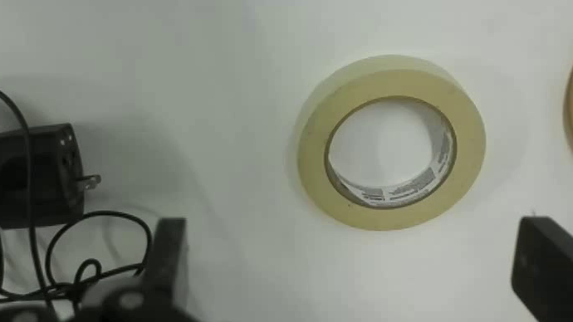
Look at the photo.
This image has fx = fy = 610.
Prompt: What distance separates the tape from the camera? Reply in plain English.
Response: Roughly 14.3 inches.

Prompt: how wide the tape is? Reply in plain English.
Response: Around 4.6 inches across.

